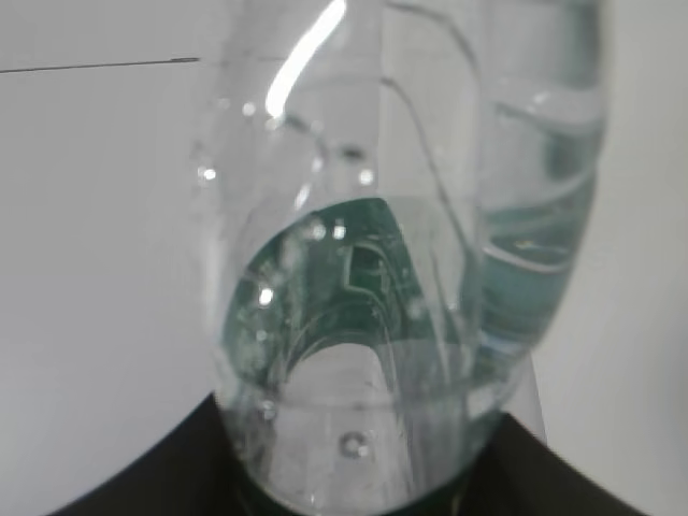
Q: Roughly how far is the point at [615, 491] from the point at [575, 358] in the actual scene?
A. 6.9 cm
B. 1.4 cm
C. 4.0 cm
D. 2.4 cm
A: A.
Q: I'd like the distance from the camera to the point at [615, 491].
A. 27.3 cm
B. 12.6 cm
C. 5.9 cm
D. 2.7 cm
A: A.
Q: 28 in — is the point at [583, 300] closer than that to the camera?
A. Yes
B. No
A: A.
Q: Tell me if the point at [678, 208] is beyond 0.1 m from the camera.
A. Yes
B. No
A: A.
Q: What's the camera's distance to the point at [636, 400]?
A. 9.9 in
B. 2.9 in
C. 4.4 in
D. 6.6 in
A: A.
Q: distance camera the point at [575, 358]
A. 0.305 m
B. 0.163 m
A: A.
